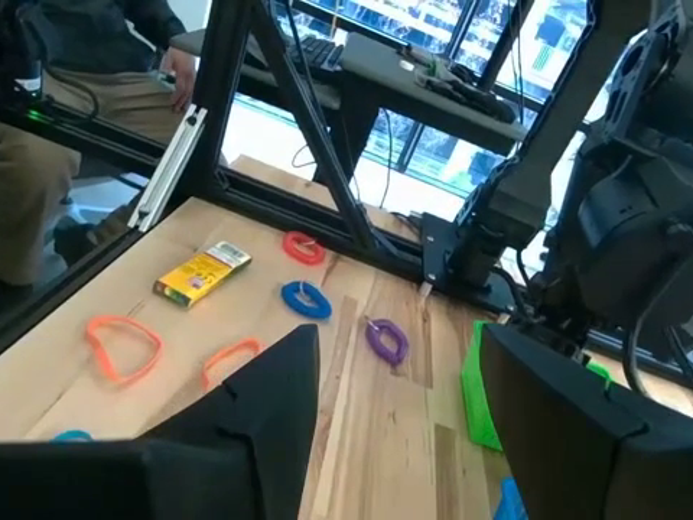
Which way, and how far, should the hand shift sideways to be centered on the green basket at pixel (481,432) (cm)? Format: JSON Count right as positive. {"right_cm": 9}
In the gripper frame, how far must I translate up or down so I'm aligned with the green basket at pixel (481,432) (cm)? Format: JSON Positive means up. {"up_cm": -22}
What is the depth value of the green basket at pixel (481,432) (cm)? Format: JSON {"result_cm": 40}
